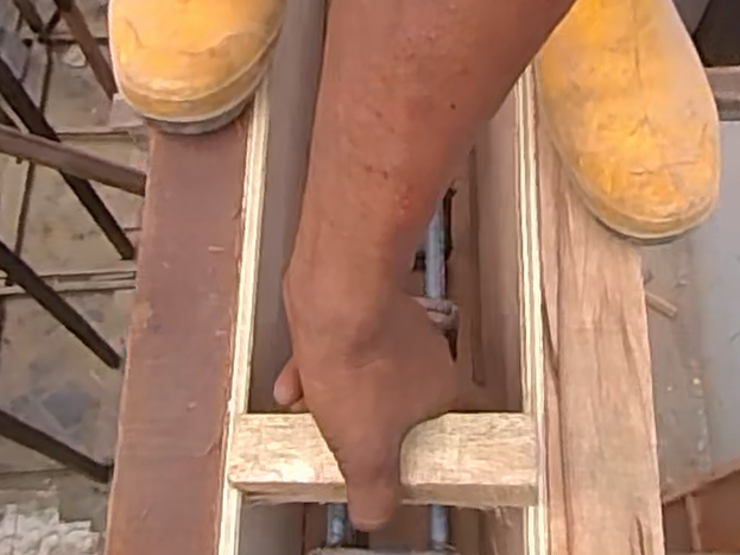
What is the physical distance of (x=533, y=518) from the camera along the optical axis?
0.401 meters

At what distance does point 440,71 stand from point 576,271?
242 millimetres

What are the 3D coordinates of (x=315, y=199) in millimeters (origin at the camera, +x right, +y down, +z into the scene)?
(-19, -28, 298)

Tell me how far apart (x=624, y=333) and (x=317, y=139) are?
0.234 metres

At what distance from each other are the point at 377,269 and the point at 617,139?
0.686ft

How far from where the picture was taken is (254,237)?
467 mm

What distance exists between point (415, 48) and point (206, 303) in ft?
0.805

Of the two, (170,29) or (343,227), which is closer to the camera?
(343,227)

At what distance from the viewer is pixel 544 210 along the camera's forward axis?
0.472m

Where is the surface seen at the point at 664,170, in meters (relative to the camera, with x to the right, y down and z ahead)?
(0.160, -0.057, 0.430)

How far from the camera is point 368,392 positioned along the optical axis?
0.334 m

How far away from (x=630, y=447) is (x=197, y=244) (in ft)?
0.861

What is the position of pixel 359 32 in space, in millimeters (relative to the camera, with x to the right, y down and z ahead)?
(-3, -74, 254)

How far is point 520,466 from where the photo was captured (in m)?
0.358

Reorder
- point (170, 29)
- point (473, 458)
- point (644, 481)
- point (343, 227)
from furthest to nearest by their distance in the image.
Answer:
point (170, 29)
point (644, 481)
point (473, 458)
point (343, 227)

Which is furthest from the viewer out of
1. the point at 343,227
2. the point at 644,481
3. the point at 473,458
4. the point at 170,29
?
the point at 170,29

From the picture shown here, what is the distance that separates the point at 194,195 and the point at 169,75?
0.215 feet

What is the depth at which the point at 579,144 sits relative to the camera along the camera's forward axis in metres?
0.449

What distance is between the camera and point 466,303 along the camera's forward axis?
19.06 inches

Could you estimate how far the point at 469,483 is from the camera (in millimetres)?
362

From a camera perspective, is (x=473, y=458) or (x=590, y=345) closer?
(x=473, y=458)

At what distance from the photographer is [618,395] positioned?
0.426m
